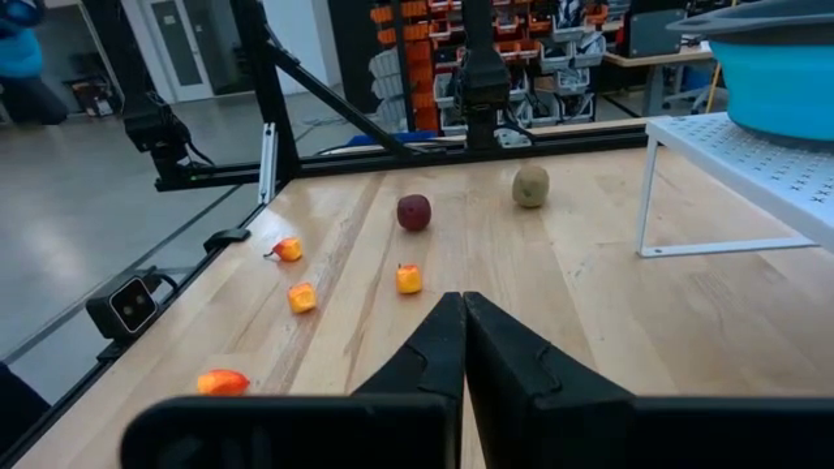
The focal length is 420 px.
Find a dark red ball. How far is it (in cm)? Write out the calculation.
Pixel: (412, 206)
Endpoints: (414, 194), (414, 231)
Size in pixels = 231 − 194 = 37 px
Real size ≈ 4.6 cm
Distance = focal length × real size ÷ size in pixels = 420 × 4.6 ÷ 37 = 52.2 cm
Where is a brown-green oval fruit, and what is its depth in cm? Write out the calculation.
Pixel: (531, 183)
Endpoints: (531, 166), (531, 206)
Size in pixels = 206 − 166 = 40 px
Real size ≈ 5.3 cm
Distance = focal length × real size ÷ size in pixels = 420 × 5.3 ÷ 40 = 55.6 cm
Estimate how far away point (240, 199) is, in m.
3.273
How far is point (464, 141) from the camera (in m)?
0.790
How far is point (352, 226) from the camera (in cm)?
58.0
